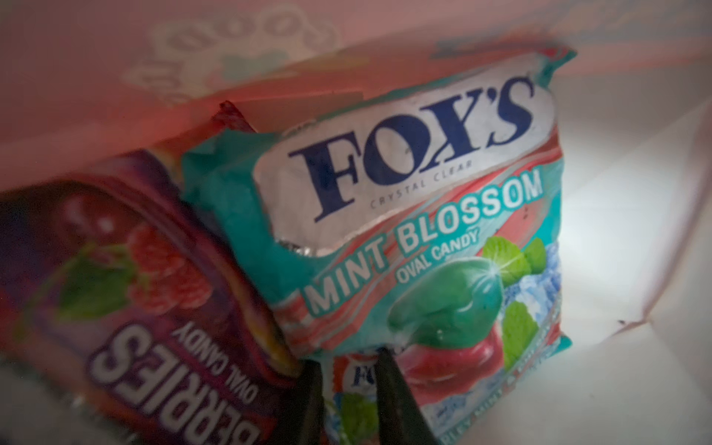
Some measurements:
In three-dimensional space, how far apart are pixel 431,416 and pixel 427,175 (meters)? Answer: They're about 0.079 meters apart.
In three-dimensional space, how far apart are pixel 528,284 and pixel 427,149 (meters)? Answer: They're about 0.063 meters apart.
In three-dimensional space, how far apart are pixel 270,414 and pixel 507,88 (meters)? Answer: They're about 0.123 meters apart.
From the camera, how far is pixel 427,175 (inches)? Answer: Somewhere near 3.2 inches.
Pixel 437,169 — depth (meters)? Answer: That's 0.083 meters.
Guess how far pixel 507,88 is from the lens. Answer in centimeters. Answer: Somewhere near 8.2 centimeters.
